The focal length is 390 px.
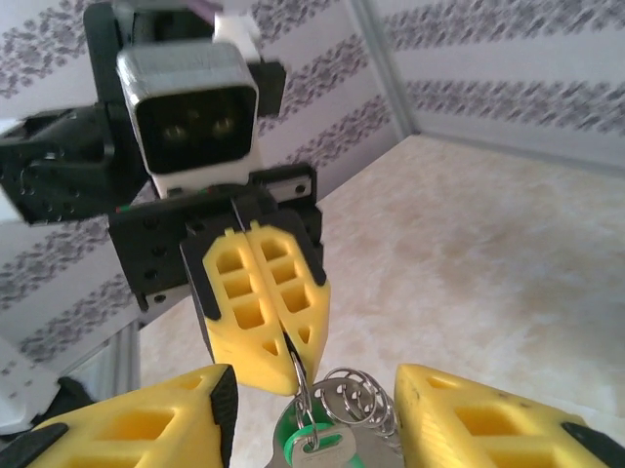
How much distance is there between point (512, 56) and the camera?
21.67 inches

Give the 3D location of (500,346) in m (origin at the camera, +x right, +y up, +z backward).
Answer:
(0.191, -0.111, -0.389)

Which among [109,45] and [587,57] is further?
[587,57]

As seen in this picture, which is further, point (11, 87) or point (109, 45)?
point (11, 87)

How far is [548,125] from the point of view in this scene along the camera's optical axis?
567 millimetres

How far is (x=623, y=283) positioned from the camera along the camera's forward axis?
0.378 m

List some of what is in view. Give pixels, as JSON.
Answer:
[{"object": "keyring", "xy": [304, 381]}, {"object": "key", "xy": [327, 454]}]

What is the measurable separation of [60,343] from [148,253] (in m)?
0.748

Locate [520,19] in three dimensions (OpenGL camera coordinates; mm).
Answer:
(277, 292, -505)

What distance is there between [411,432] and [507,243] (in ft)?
1.535

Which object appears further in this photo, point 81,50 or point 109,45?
point 81,50

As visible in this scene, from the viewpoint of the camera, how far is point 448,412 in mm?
67

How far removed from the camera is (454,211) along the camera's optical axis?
1.912 feet

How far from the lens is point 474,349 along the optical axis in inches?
15.76

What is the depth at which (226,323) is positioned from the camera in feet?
0.455

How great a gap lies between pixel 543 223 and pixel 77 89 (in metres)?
0.724

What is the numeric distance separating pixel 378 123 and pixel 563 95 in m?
0.400

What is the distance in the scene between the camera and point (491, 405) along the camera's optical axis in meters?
0.071
